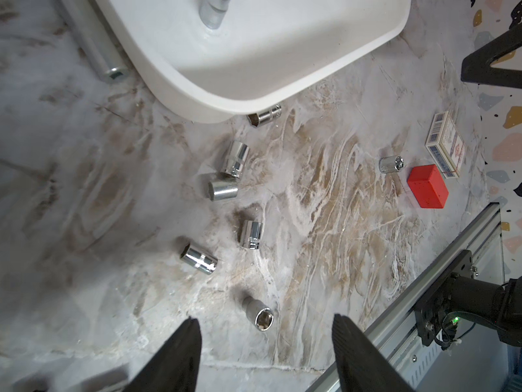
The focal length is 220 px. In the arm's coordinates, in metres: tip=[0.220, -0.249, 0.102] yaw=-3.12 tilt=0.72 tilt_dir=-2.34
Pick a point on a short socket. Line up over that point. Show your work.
Short socket: at (193, 256)
Going straight down, the gripper lands at: (206, 275)
Error right in the image ~ -0.013 m
Error up in the image ~ 0.017 m
Image right, in the arm's axes = (cos(yaw), sin(yaw)) = (cos(-3.12), sin(-3.12)) = (-1.000, -0.022)
Image up, in the arm's axes = (-sin(yaw), cos(yaw)) = (0.022, -1.000)
Move = error right * image right + error up * image up = -0.013 * (-1.000, -0.022) + 0.017 * (0.022, -1.000) = (0.013, -0.017) m
New position = tip + move = (0.220, -0.249) + (0.013, -0.017) = (0.233, -0.266) m
Length of the move = sqrt(0.013**2 + (-0.017)**2) = 0.021 m
Already lined up (within 0.02 m)? 0.021 >= 0.02, so no
